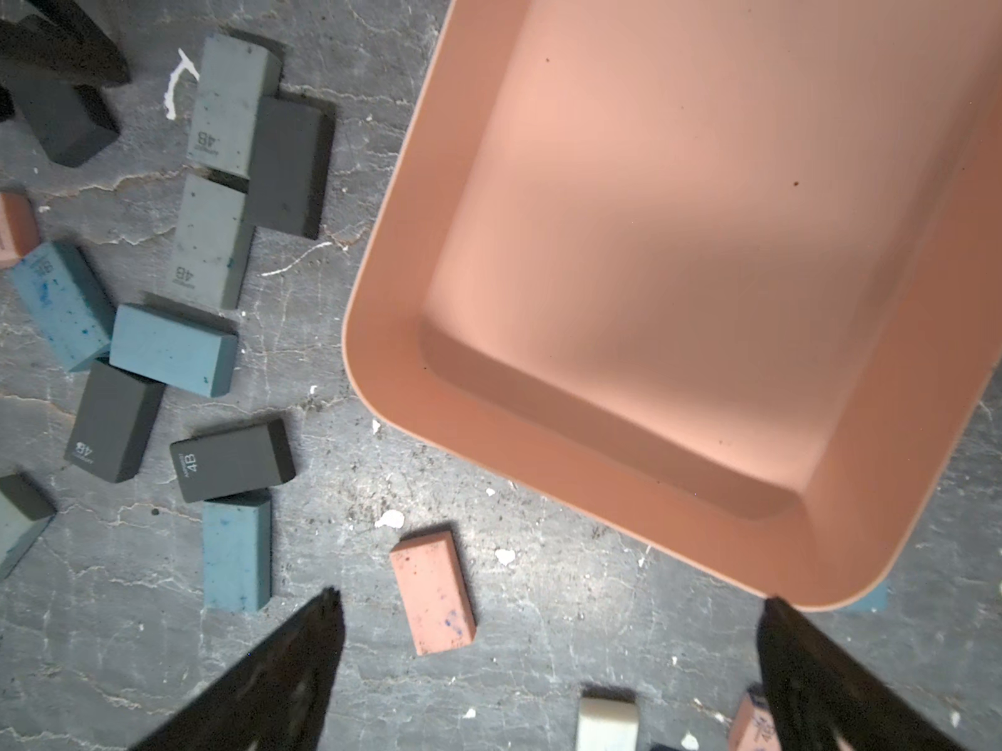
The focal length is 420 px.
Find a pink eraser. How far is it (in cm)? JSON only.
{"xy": [433, 601], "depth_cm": 17.5}
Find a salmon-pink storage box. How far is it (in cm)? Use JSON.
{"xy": [692, 260], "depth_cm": 16.4}
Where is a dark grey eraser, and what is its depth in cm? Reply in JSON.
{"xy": [67, 127], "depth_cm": 16.1}
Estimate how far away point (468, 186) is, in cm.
16.4
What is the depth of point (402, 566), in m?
0.17
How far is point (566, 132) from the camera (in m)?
0.16
